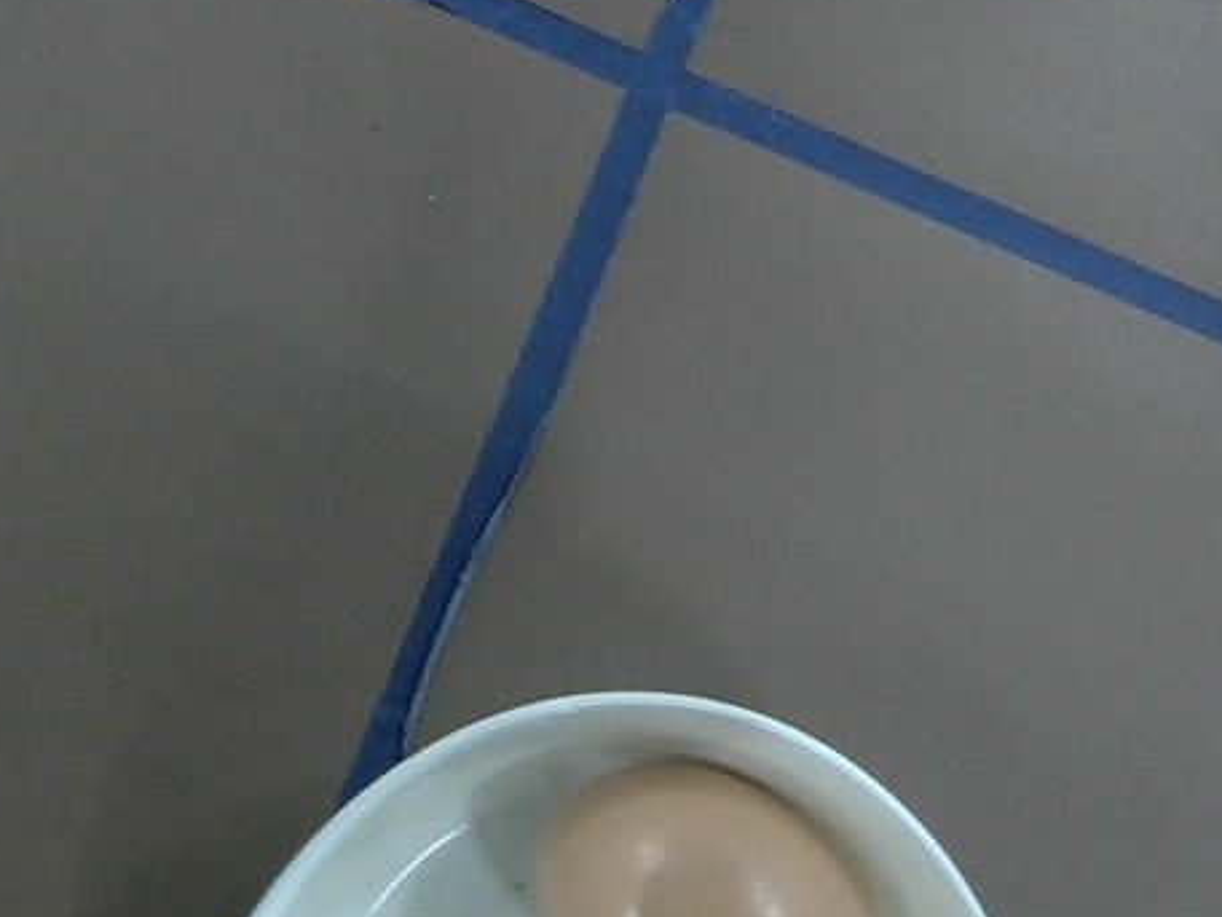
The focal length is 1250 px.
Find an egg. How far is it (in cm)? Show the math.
Pixel: (676, 867)
Edges: (542, 864), (842, 864)
Size in pixels = 842 - 542 = 300 px
Real size ≈ 4.6 cm
Distance = focal length × real size / size in pixels = 1250 × 4.6 / 300 = 19.2 cm
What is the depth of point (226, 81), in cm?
24.6
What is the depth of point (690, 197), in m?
0.260
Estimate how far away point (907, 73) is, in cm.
27.9
